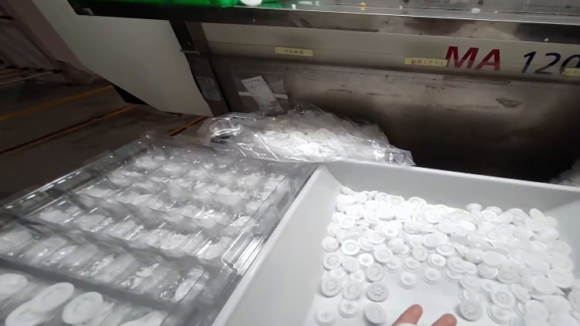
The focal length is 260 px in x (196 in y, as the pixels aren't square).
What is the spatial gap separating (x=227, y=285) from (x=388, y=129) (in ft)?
1.58

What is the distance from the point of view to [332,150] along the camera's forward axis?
0.44 m

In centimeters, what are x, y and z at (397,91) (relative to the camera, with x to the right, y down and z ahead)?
(20.9, -18.9, 46.0)

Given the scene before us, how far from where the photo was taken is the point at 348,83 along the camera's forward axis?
48.8 cm

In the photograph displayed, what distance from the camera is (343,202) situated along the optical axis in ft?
1.50

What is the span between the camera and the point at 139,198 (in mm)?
451

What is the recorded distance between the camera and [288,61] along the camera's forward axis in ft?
1.64

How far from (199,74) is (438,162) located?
645 millimetres

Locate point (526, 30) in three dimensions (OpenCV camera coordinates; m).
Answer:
(0.376, -0.286, 0.305)

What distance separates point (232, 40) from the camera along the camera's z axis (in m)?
0.52

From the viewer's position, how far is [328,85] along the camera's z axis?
1.682 ft

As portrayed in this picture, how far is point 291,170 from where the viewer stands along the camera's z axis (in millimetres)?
419

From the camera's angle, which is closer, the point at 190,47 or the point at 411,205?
the point at 411,205

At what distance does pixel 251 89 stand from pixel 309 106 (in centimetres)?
13.6

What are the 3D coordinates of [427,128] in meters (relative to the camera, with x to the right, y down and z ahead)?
(0.313, -0.103, 0.525)

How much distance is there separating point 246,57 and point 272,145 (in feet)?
0.83

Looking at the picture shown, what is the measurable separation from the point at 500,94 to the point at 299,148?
398mm

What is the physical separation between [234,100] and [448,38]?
1.584 ft

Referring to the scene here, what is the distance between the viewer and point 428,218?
1.322 feet

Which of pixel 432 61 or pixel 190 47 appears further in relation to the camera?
pixel 190 47
